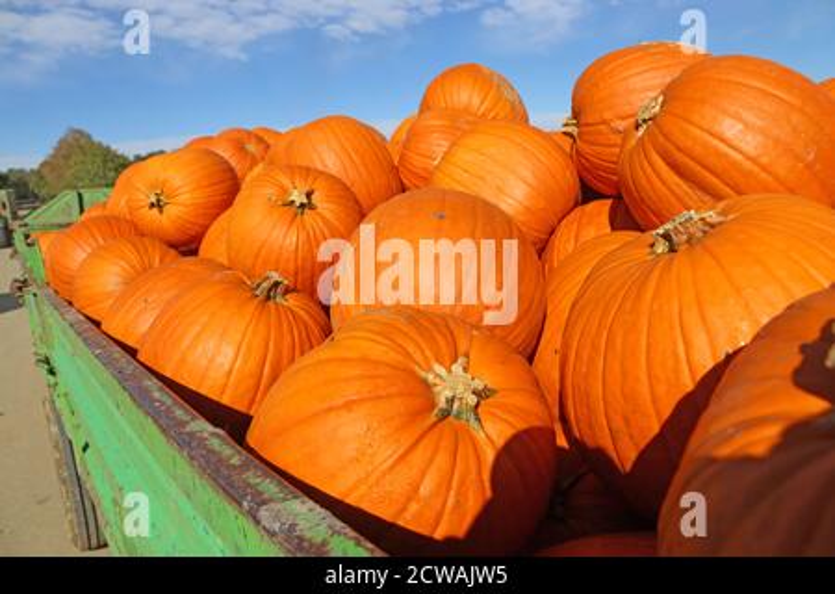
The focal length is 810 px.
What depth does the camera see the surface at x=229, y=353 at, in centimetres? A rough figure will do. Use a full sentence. The camera's distance to the surface at x=229, y=353 comes out to 154 centimetres.
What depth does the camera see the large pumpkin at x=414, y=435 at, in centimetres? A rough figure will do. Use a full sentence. The camera's distance to the large pumpkin at x=414, y=435 comes out to 109 centimetres.
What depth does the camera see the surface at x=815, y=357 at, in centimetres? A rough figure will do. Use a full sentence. The camera's distance to the surface at x=815, y=357 comes out to 84 centimetres.
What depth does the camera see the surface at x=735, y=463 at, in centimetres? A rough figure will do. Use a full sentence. The camera's distance to the surface at x=735, y=463 comes out to 80 centimetres.
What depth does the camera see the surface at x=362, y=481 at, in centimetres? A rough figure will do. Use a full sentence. The camera's distance to the surface at x=362, y=481 comes out to 107 centimetres.
